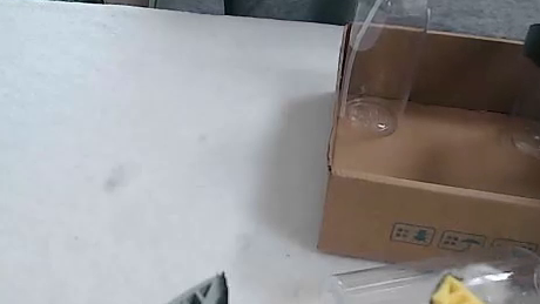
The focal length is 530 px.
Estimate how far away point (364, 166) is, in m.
0.358
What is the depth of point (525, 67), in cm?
37.2
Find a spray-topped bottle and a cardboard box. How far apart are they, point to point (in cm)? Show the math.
Spray-topped bottle: at (391, 17), depth ≈ 31.6 cm
Cardboard box: at (453, 137), depth ≈ 38.3 cm
Offset in the image plane ≈ 9.0 cm
Depth offset = 38.3 - 31.6 = 6.7 cm
Distance = sqrt(offset in the image plane^2 + depth offset^2) = sqrt(9.0^2 + 6.7^2) = 11.2 cm
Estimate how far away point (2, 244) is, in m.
0.294
